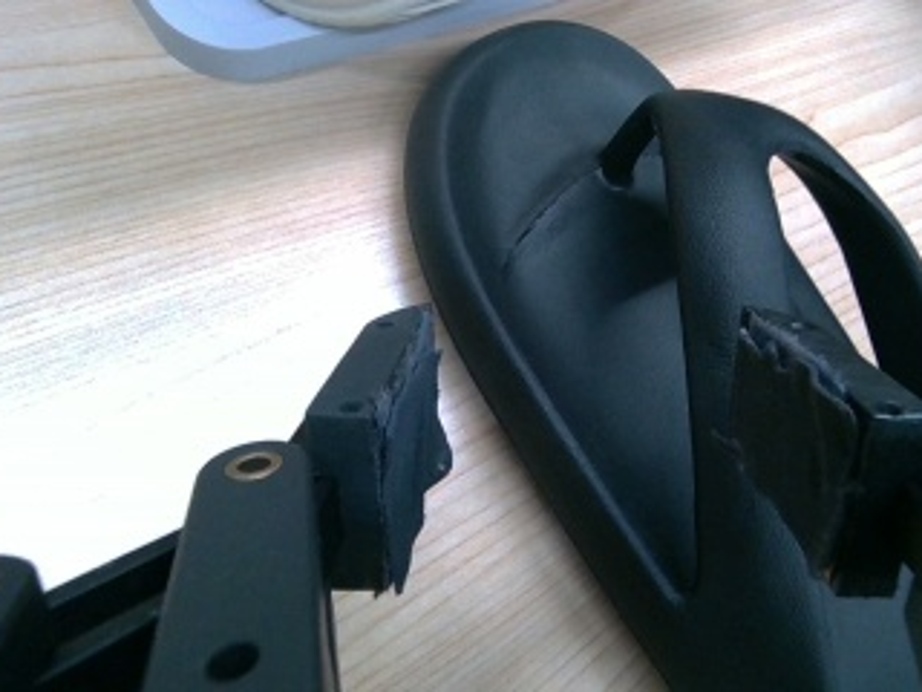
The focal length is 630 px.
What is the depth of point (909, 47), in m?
0.31
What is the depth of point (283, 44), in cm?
17.5
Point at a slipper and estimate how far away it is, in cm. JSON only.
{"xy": [603, 246], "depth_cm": 18.3}
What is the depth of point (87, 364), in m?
0.14
